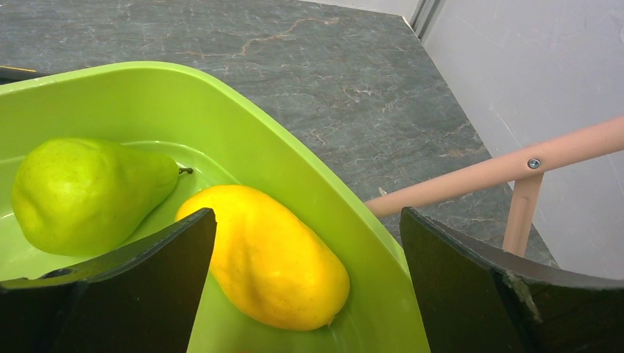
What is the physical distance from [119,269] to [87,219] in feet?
0.367

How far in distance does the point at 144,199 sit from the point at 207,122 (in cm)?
7.3

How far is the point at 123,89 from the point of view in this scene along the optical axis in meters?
0.216

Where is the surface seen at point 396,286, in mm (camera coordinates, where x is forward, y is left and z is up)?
(163, -44, -56)

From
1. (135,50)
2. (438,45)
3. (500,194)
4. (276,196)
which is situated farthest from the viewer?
(438,45)

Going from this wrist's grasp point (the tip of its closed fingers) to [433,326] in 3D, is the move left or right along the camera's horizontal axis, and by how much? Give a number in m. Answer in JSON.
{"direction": "right", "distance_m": 0.044}

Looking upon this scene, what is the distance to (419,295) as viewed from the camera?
125mm

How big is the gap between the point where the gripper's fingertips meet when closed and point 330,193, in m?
0.039

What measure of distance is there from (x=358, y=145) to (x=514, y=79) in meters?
0.223

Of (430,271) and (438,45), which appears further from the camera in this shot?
(438,45)

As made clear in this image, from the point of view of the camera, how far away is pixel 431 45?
0.539 meters

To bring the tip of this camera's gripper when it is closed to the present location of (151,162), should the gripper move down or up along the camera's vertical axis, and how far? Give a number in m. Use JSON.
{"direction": "up", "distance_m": 0.027}

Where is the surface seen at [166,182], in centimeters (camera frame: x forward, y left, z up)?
(21.9, 9.9, -0.3)

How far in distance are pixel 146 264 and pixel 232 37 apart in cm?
37.7

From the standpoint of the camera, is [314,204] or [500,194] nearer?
[314,204]

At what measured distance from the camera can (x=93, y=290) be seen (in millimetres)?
66

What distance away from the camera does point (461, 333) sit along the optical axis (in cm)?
9.0

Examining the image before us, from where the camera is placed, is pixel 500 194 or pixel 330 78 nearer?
pixel 500 194

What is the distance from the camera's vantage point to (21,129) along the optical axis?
0.193 meters

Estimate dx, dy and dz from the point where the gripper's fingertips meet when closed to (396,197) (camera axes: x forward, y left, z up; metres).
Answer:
(0.040, -0.053, 0.005)

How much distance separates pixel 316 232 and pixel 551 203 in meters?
0.281

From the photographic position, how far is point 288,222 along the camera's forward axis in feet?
0.609

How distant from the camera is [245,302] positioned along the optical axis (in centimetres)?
17.4

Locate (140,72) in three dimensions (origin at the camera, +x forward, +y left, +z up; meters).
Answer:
(0.215, 0.116, 0.072)

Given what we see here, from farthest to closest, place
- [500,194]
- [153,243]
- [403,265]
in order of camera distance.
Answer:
[500,194] → [403,265] → [153,243]

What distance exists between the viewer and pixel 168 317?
3.93 inches

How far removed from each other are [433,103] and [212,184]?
28.9 centimetres
